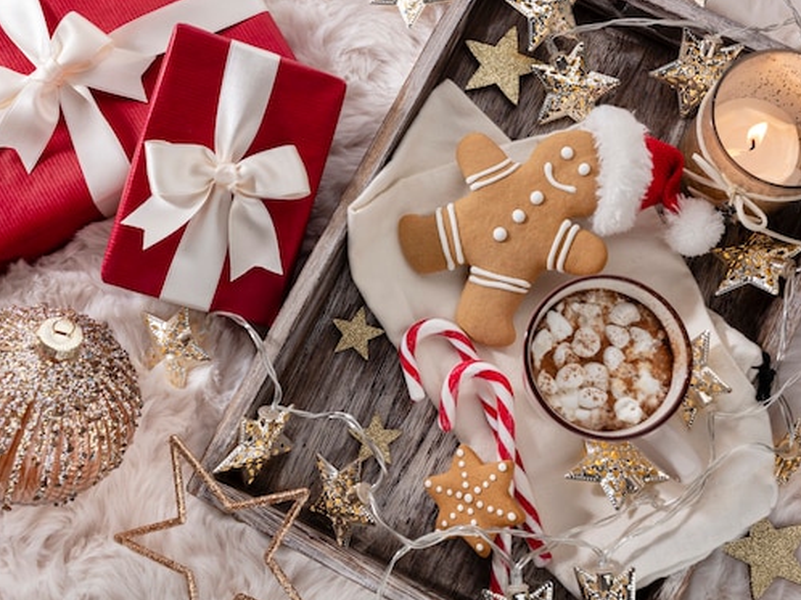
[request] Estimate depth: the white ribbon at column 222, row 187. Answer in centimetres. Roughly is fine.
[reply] The camera is 75 centimetres from the white ribbon at column 222, row 187.
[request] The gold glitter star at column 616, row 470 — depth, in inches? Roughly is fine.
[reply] The gold glitter star at column 616, row 470 sits about 29 inches away.
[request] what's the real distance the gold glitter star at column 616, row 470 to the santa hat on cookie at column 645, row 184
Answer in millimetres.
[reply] roughly 149 millimetres
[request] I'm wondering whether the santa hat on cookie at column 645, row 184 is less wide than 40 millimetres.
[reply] no
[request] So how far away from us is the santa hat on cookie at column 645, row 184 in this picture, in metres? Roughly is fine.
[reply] Roughly 0.72 metres.
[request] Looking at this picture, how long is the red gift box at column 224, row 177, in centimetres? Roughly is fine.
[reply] Maybe 14 centimetres.
